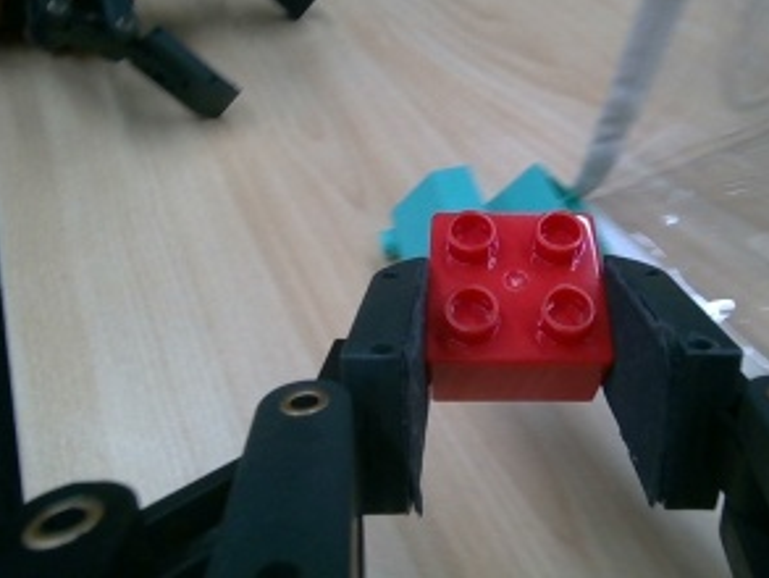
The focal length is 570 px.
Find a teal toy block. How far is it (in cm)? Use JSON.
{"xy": [447, 193], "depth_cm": 18.7}
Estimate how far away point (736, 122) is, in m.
0.267
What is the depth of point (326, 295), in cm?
19.8
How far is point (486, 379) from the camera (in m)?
0.093
